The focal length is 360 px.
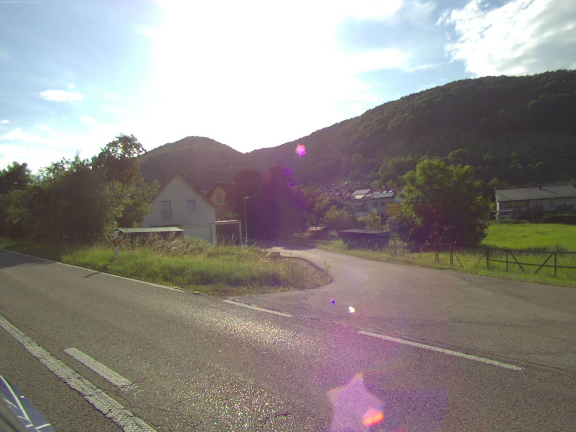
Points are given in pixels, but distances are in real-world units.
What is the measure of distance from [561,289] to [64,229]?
71.3 feet

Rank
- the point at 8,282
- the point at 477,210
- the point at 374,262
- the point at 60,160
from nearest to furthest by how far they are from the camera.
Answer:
the point at 8,282 → the point at 374,262 → the point at 60,160 → the point at 477,210

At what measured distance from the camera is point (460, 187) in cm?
3465

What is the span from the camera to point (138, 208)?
1086 inches

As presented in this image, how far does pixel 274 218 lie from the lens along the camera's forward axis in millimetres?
47038

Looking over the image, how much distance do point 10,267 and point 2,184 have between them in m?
41.4

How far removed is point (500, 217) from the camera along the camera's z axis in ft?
233

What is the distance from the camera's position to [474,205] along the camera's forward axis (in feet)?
113

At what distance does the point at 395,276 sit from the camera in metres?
10.8

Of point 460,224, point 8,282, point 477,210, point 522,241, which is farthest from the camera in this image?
point 522,241

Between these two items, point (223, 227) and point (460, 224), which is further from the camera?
point (223, 227)

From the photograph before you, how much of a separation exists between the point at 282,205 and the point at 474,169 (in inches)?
875

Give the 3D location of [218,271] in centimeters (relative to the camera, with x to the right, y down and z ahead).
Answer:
(-180, 141, 947)

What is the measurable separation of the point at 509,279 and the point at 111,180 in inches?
914

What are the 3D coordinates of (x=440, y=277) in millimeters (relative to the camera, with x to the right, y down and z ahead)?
(4558, 1791, 10643)

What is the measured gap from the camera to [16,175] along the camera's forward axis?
4703 cm

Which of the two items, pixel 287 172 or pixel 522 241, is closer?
pixel 522 241

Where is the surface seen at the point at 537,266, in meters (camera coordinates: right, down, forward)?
(10.11, 2.00, 14.35)

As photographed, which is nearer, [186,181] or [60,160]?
[60,160]

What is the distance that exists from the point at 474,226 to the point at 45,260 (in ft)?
111

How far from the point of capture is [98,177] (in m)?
21.0

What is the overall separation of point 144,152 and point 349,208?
42230mm

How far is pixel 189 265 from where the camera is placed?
10165 mm
